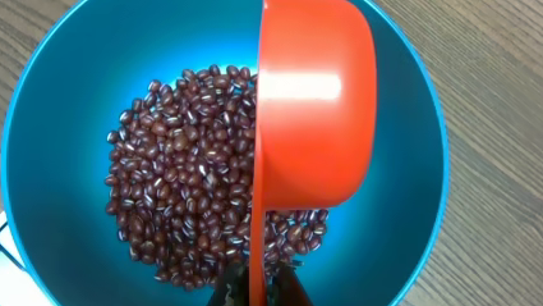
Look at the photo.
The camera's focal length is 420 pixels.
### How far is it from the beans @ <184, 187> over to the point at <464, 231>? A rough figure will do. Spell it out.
One hundred seventy-nine millimetres

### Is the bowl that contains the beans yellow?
No, the bowl that contains the beans is blue.

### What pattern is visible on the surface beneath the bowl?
The surface has a streaked wood-grain pattern.

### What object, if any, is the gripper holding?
A red-orange scoop.

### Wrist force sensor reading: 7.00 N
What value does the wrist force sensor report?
The wrist force sensor reports 7.00 N.

